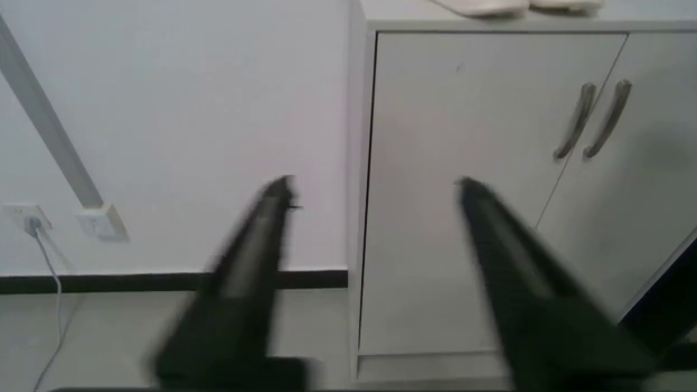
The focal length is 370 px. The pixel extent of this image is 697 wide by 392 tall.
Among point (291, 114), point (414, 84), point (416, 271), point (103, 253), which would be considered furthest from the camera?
point (103, 253)

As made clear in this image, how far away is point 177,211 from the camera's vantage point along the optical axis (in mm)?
881

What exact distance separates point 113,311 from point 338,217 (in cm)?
67.9

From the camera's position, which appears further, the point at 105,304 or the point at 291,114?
the point at 105,304

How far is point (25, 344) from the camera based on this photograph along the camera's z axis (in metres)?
0.921

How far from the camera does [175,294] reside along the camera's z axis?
3.395 feet

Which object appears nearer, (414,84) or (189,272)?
(414,84)

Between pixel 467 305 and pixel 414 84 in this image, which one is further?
pixel 467 305

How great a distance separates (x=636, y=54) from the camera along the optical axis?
41.6 centimetres

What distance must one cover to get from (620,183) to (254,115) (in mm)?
647

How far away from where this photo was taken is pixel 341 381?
880 mm

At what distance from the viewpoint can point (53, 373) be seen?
0.876 m

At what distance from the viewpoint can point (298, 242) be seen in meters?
0.968

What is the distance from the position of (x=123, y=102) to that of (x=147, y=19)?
17.4 centimetres

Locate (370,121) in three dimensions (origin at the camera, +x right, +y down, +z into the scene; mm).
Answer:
(26, -89, 440)

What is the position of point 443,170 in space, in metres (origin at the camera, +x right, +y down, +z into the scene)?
(0.126, -0.034, 0.491)

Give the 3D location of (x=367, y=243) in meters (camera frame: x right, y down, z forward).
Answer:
(0.028, 0.074, 0.565)

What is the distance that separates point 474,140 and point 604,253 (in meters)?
0.370

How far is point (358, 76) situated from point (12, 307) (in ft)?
3.856

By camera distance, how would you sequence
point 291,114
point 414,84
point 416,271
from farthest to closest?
point 291,114 → point 416,271 → point 414,84

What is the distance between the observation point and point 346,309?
3.394 ft

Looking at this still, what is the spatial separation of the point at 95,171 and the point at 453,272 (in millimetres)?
787

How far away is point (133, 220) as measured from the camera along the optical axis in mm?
889
